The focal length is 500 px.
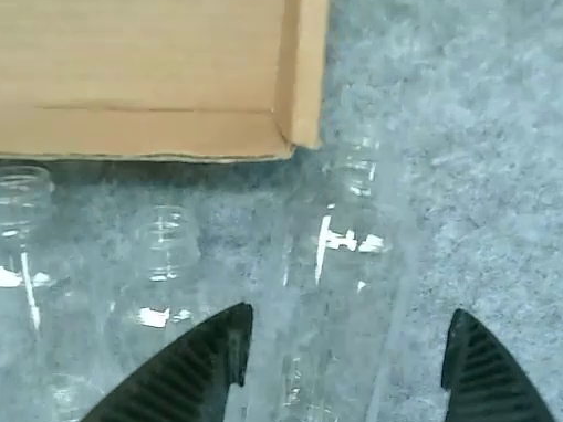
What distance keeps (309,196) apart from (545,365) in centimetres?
10.5

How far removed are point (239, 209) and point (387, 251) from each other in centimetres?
5.0

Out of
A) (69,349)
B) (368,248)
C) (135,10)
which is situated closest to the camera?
(135,10)

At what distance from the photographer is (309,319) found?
17.2 cm

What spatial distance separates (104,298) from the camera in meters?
0.17

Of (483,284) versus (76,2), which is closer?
(76,2)

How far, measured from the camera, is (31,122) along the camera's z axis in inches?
5.42

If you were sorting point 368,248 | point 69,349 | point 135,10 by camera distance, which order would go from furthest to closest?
point 69,349, point 368,248, point 135,10

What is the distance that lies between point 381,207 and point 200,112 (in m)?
0.06

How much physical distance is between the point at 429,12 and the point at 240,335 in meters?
0.10

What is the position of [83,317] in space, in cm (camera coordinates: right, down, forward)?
(-6.9, 3.8, 17.6)

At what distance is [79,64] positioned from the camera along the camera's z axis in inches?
5.66

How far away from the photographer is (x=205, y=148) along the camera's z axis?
0.11 metres

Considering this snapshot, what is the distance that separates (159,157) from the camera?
4.40 inches

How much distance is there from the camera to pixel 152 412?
0.297 ft

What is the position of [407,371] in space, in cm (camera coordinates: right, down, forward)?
(4.6, 5.8, 17.8)

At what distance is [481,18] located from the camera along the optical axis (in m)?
0.14

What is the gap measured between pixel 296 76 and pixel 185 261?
0.276ft

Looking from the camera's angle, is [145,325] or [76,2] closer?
[76,2]

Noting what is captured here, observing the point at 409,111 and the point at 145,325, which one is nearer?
the point at 409,111

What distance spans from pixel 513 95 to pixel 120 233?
0.417 ft

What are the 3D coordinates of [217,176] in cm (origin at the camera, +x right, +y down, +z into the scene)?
(-2.0, -1.1, 15.5)

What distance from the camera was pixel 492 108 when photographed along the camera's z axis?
0.14 metres
